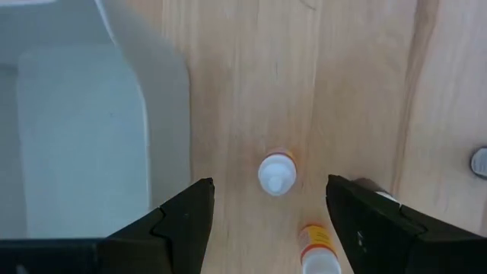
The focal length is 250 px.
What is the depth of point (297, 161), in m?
0.140
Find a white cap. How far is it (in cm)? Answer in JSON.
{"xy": [281, 181], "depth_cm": 11.8}
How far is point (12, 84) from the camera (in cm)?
16.3
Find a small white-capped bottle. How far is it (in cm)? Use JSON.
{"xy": [318, 255], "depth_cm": 12.0}
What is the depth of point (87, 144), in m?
0.159
